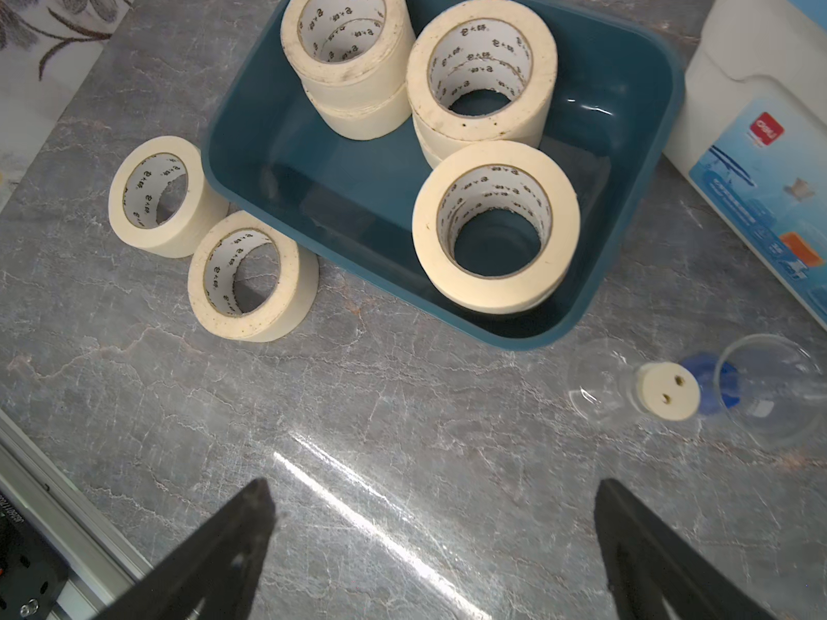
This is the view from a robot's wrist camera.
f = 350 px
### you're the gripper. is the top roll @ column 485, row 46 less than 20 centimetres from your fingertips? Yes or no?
No

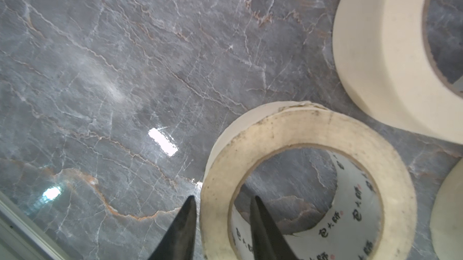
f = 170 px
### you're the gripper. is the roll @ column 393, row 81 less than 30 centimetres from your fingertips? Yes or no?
Yes

